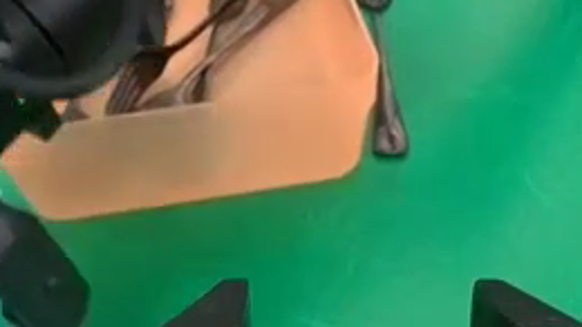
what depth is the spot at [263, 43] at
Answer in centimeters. 45.4
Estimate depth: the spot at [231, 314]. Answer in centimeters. 9.1
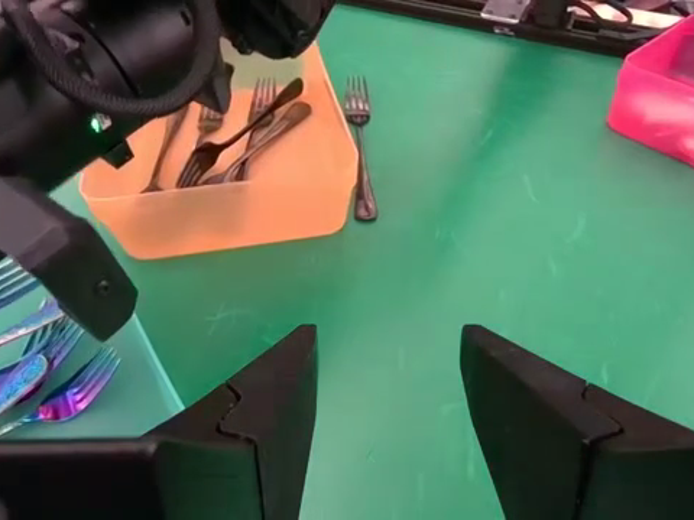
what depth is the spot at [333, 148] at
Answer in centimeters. 40.8
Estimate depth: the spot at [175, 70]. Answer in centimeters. 18.4
